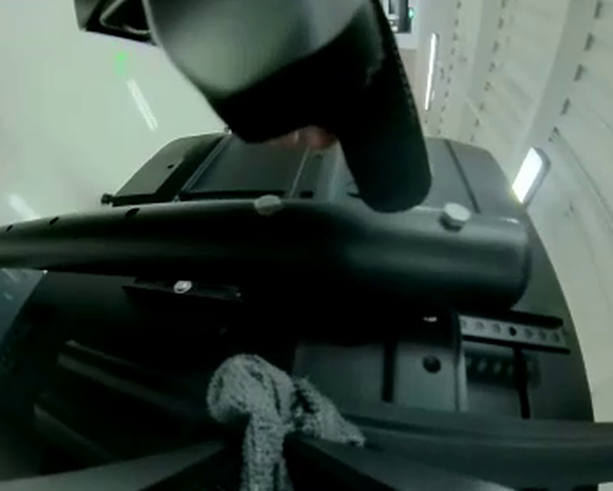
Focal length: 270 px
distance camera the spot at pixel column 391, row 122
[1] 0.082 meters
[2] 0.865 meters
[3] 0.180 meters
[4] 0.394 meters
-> [1] 0.082 meters
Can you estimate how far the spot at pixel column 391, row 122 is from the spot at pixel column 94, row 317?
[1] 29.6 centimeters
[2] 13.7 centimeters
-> [1] 29.6 centimeters
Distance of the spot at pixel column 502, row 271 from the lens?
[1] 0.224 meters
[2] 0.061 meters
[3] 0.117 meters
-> [3] 0.117 meters
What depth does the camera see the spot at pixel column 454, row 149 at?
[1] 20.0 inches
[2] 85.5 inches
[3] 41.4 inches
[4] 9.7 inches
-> [1] 20.0 inches
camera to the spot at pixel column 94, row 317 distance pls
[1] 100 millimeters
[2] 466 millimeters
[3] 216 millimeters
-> [3] 216 millimeters
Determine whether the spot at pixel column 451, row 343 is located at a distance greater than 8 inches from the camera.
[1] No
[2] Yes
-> [1] No
